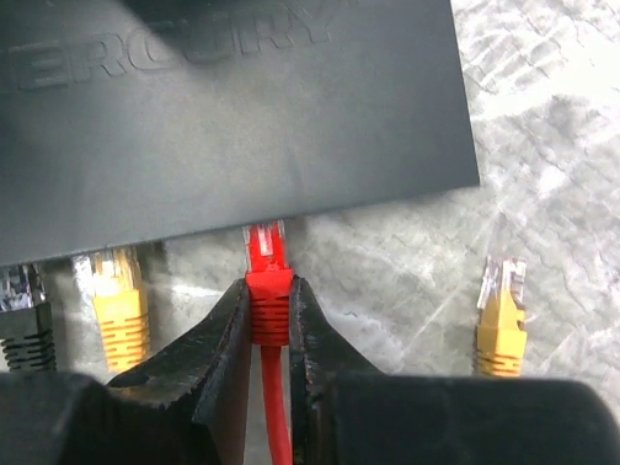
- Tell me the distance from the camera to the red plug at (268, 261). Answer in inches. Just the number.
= 5.3
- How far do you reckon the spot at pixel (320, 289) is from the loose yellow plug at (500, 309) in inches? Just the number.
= 2.2
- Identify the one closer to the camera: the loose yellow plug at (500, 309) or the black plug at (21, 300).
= black plug
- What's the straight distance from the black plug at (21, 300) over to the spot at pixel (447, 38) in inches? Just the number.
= 5.4
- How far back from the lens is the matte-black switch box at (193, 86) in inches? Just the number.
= 4.8
